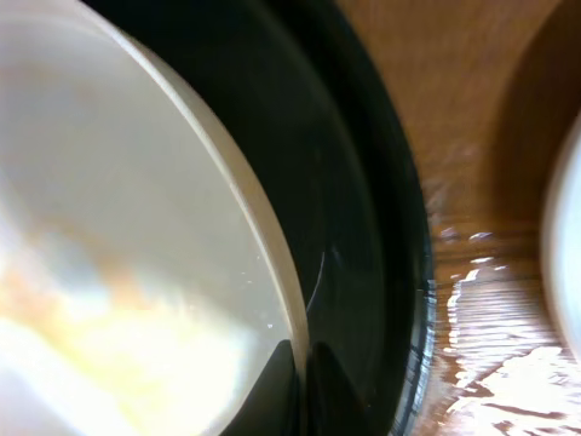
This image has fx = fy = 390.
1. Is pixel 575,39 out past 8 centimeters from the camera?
Yes
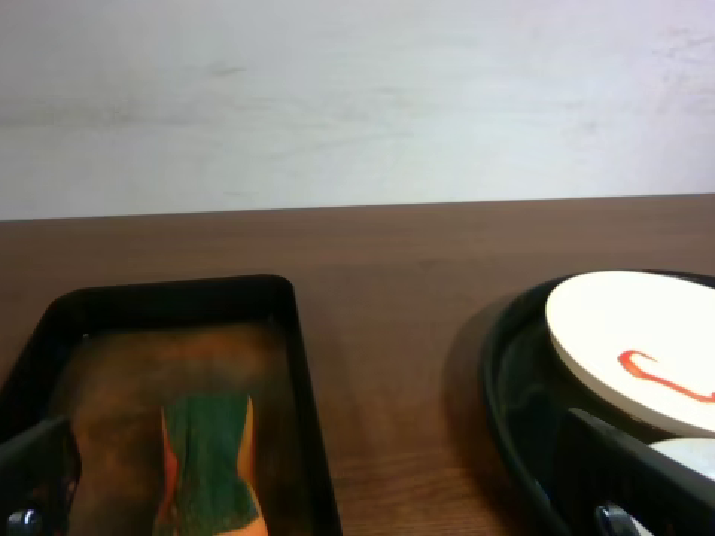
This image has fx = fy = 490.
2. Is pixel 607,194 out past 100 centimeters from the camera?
No
